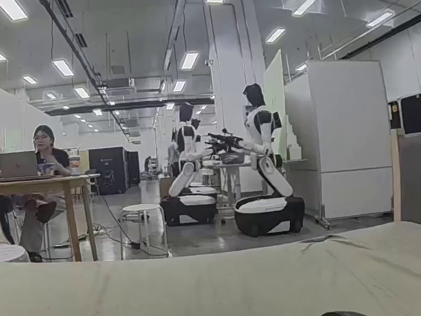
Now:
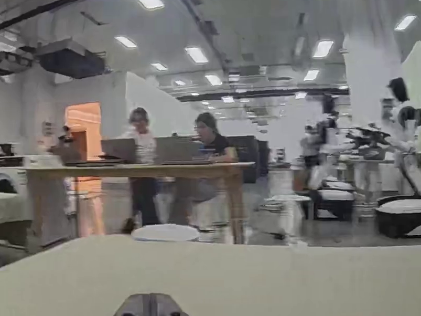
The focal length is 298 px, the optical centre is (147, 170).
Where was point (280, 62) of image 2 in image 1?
[150, 74]
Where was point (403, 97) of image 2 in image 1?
[258, 102]
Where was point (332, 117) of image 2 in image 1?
[190, 126]
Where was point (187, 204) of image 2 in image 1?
[33, 221]
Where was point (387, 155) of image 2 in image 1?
[246, 158]
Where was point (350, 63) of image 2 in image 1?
[215, 74]
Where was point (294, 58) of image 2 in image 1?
[164, 70]
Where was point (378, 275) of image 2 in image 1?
[184, 290]
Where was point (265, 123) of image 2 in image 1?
[137, 134]
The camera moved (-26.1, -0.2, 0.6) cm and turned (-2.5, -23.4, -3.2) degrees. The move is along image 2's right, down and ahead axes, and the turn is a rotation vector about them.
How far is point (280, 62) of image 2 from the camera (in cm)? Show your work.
Same point in image 1: (150, 74)
Lens distortion: too large to triangulate
Estimated depth ≈ 815.4 cm
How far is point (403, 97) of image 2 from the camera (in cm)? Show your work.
Same point in image 1: (258, 102)
Lens distortion: too large to triangulate
Estimated depth ≈ 217.1 cm
